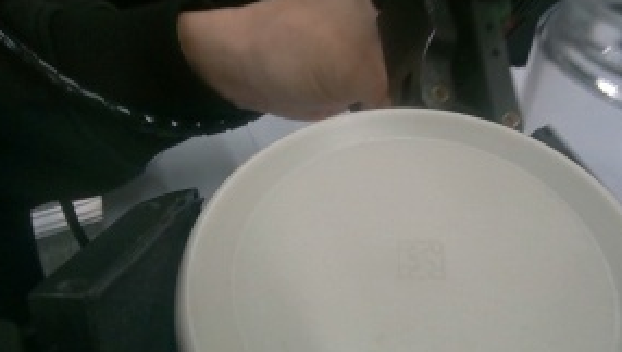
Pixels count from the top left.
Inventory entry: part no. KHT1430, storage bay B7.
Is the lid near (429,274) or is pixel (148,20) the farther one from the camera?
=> pixel (148,20)
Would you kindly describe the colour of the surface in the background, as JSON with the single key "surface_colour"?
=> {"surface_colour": "white"}
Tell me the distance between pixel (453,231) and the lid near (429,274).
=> 0.010 m
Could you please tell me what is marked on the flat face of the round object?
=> A faint, square code-like pattern
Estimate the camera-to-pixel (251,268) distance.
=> 0.075 m
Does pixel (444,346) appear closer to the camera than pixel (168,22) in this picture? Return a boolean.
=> true
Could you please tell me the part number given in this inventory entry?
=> The part number is KHT1430.
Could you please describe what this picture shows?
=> A round, cream-coloured object with a raised rim fills much of the view, with dark gripper parts, part of a person's bare skin and dark clothing, and a clear container around it.
